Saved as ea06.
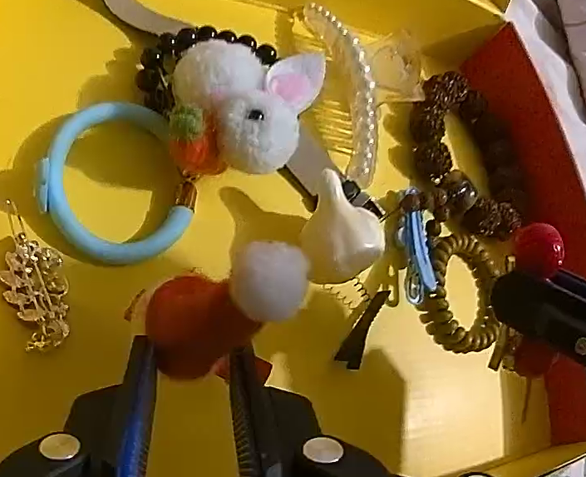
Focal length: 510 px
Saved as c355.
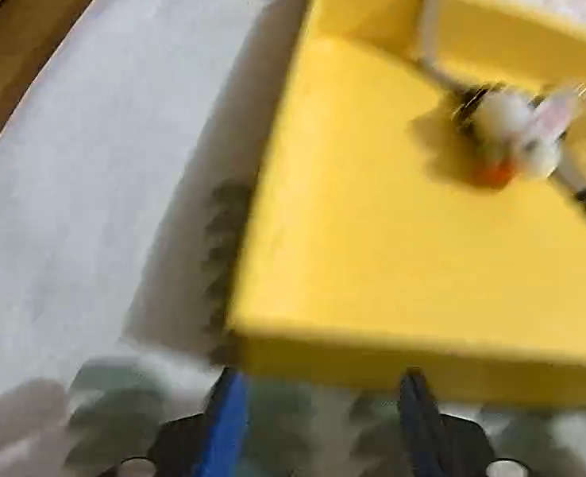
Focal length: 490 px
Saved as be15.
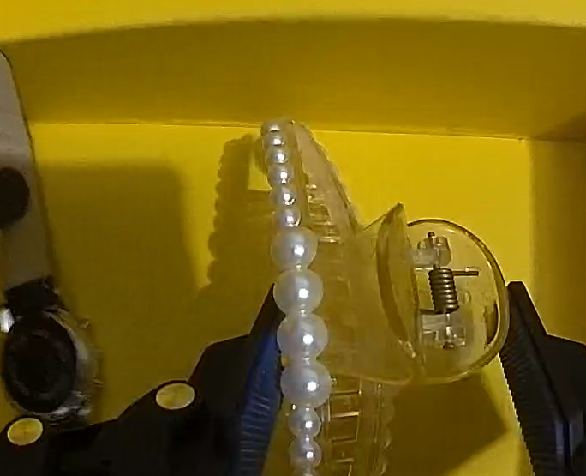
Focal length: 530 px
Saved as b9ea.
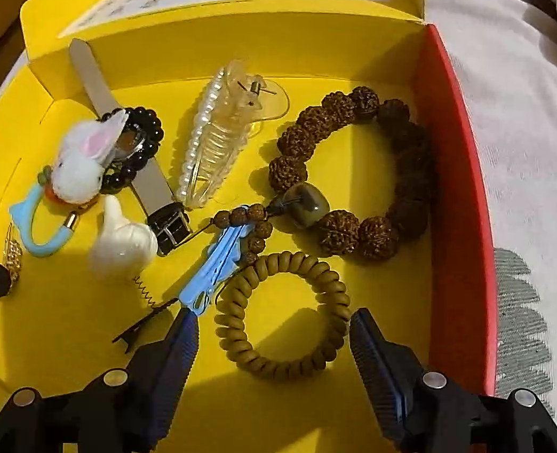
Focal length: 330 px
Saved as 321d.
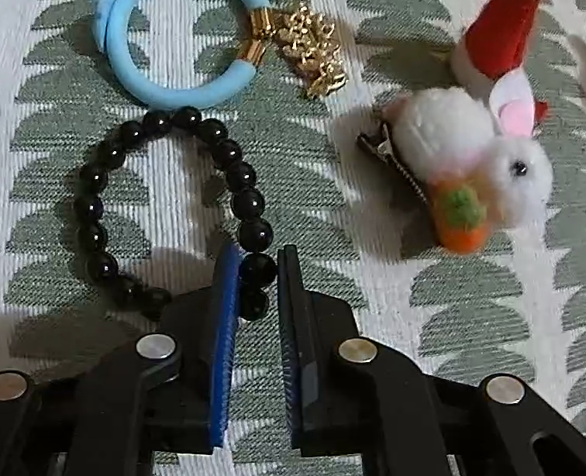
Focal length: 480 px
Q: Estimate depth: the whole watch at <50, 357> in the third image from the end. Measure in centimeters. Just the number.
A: 15.6
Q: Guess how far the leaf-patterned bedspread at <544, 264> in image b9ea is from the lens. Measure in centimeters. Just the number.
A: 14.3
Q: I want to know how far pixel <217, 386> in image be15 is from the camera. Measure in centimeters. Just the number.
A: 8.7
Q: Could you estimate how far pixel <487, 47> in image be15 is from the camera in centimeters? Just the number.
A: 11.0
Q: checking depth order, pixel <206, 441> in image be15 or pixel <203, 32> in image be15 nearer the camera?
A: pixel <206, 441> in image be15
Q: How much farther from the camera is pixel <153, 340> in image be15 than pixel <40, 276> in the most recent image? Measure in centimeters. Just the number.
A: 3.1
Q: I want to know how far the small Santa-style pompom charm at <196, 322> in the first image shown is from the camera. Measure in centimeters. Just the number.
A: 10.7
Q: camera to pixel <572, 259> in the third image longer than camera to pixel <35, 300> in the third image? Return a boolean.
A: false
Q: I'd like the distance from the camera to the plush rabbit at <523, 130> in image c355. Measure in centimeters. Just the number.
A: 23.9
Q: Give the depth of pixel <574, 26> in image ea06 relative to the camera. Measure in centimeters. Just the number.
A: 42.9
